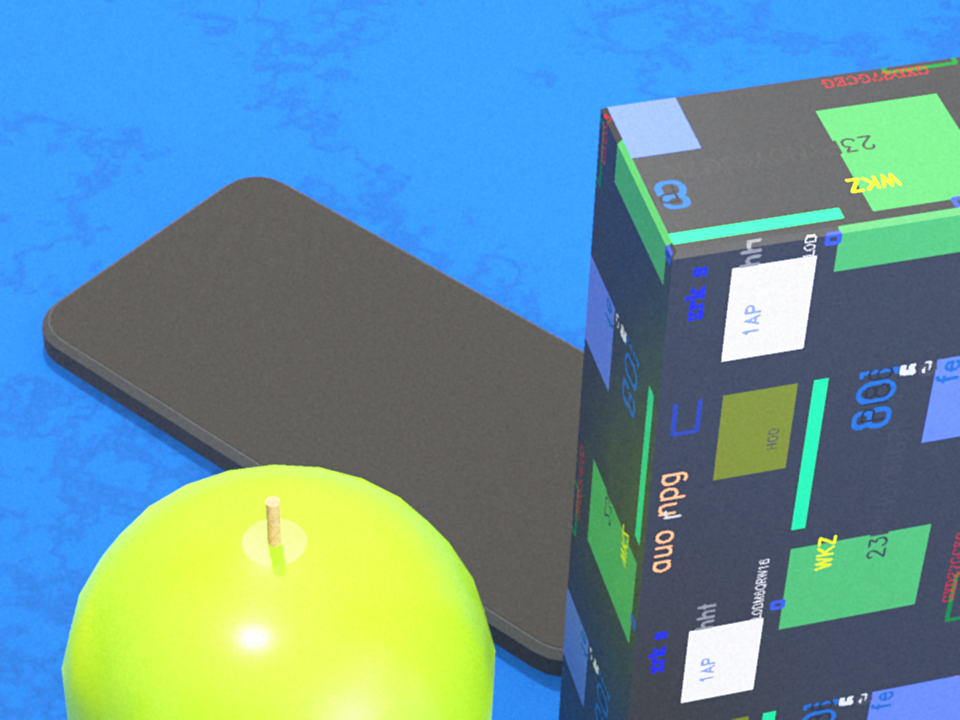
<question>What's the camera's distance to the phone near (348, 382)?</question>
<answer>about 58.0 centimeters</answer>
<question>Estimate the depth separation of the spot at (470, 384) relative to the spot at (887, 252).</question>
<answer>about 18.9 centimeters</answer>
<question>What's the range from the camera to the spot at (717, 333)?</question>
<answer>about 39.4 centimeters</answer>
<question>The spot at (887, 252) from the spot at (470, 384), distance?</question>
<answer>about 20.0 centimeters</answer>
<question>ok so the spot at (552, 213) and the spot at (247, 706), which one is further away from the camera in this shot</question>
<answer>the spot at (552, 213)</answer>
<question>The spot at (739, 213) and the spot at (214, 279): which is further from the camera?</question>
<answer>the spot at (214, 279)</answer>
